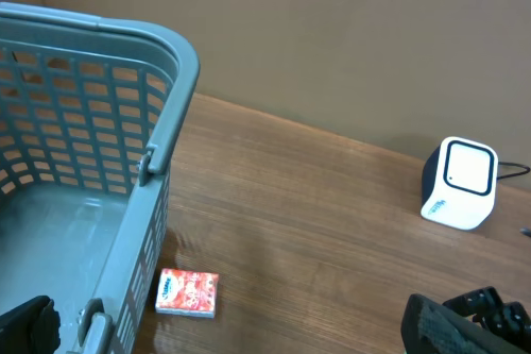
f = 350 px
required jaw opening for the small red box near (186, 288): 0.07 m
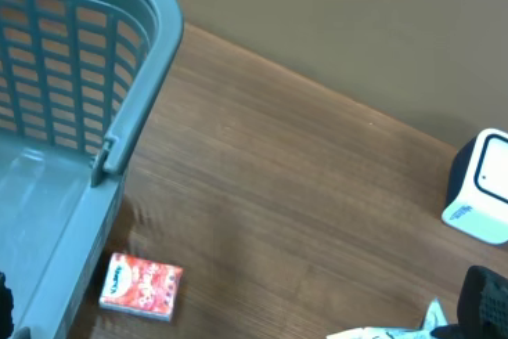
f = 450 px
required jaw opening for the red packet near (141, 284): 0.07 m
